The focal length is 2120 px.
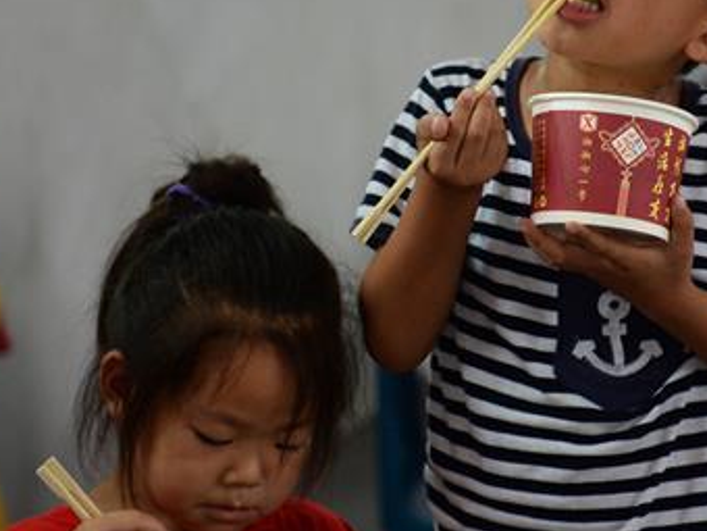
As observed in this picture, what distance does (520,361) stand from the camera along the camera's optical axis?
193 cm

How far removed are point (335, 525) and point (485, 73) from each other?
47 cm

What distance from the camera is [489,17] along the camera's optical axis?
20.2 feet

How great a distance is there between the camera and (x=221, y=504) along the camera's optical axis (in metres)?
1.88

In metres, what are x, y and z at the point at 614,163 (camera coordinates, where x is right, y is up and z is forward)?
(0.21, 0.08, 1.70)

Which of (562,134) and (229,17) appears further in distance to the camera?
(229,17)

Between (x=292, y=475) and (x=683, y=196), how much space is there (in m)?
0.43

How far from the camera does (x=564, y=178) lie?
1.73 metres

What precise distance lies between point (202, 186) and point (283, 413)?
0.28 m

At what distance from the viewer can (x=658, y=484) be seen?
191 centimetres

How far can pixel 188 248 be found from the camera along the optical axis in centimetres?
193

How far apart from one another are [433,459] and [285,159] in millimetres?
3197

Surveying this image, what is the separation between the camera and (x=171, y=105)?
468cm

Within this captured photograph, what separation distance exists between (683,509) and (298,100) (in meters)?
3.39

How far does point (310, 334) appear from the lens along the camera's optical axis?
191 centimetres

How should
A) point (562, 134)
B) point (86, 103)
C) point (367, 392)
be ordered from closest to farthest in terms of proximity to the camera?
point (562, 134) < point (86, 103) < point (367, 392)

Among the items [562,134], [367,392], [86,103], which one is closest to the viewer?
[562,134]

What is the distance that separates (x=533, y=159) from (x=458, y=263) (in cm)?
14

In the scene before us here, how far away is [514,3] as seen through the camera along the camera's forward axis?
624 cm

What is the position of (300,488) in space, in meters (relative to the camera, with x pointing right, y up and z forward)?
(-0.05, -0.21, 2.01)

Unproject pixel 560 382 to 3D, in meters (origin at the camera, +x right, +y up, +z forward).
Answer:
(0.19, -0.10, 1.91)

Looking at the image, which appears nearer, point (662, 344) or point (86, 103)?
point (662, 344)

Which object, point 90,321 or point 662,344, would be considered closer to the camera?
point 662,344
